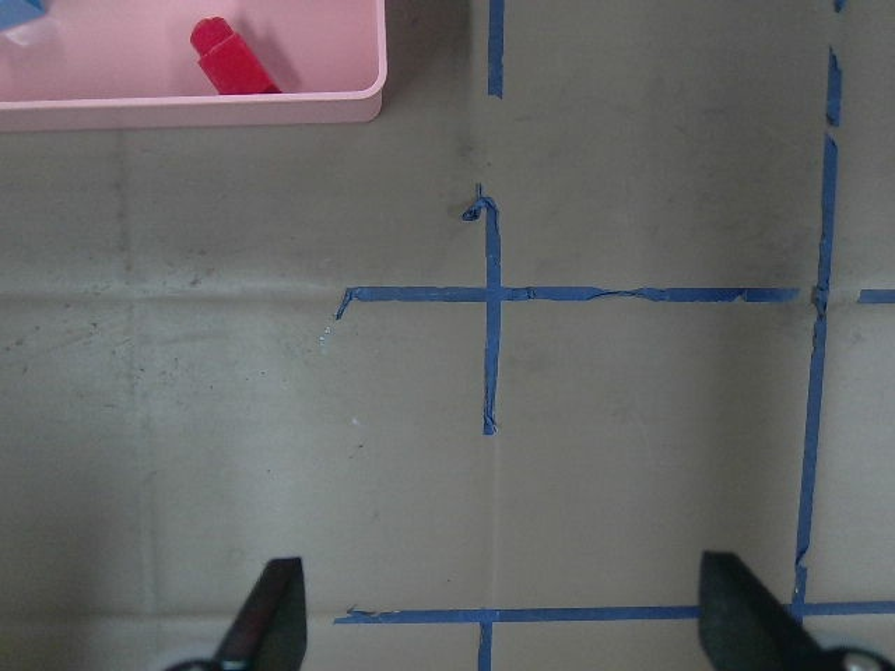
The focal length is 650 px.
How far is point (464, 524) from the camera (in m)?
0.478
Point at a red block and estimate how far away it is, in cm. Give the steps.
Pixel: (228, 62)
Endpoints: (210, 78), (250, 49)
Apparent span = √((250 - 210)² + (78 - 49)²) = 49 px
Physical span ≈ 3.0 cm
Distance = focal length × physical span / apparent span = 650 × 3.0 / 49 = 39.8 cm
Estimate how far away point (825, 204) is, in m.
0.462
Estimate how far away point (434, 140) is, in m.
0.446
